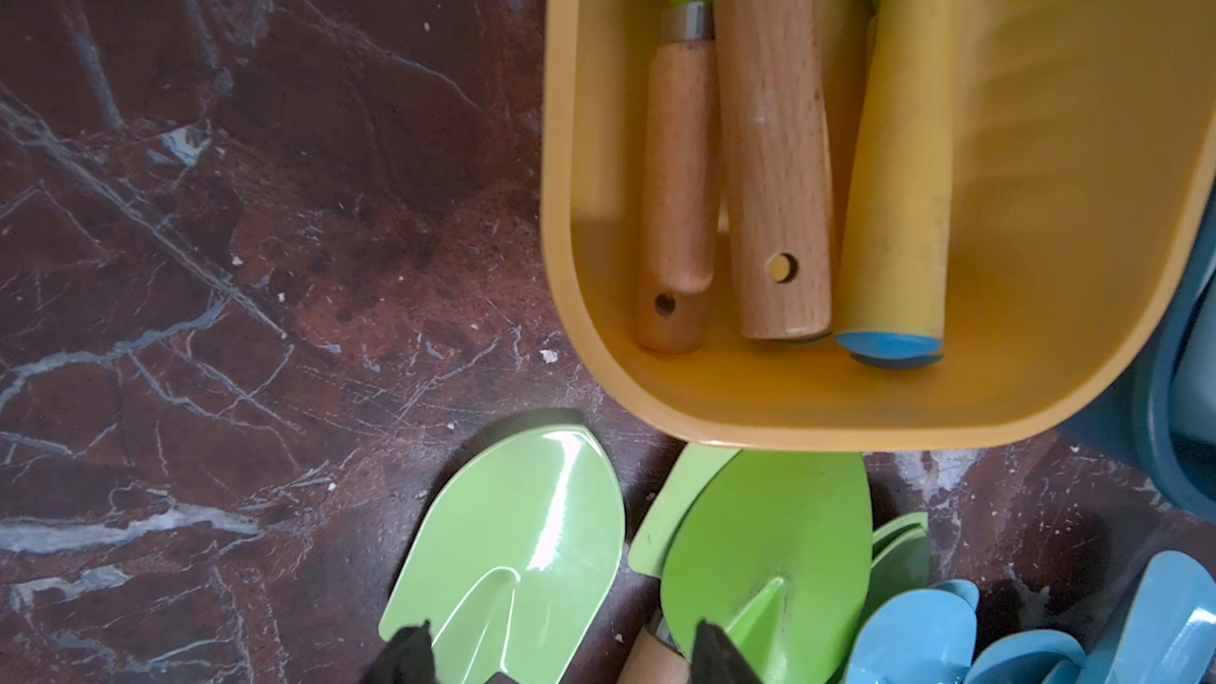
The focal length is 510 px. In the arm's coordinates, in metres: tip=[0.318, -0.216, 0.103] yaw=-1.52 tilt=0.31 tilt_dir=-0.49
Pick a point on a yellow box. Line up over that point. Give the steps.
Yellow box: at (1112, 6)
Going straight down, the gripper lands at: (519, 463)
Offset right in the image ≈ 0.164 m
Offset up in the image ≈ 0.130 m
Image right, in the arm's axes = (cos(yaw), sin(yaw)) = (cos(-1.52), sin(-1.52)) = (0.051, -0.999)
Image up, in the arm's axes = (-sin(yaw), cos(yaw)) = (0.999, 0.051)
Move = offset right × image right + offset up × image up = 0.164 × (0.051, -0.999) + 0.130 × (0.999, 0.051) = (0.138, -0.157) m
Goal = tip + move = (0.318, -0.216) + (0.138, -0.157) = (0.456, -0.373) m
Distance to move = √(0.138² + (-0.157)²) = 0.209 m
Lined up before the move (within 0.02 m)? 0.209 ≥ 0.02, so no
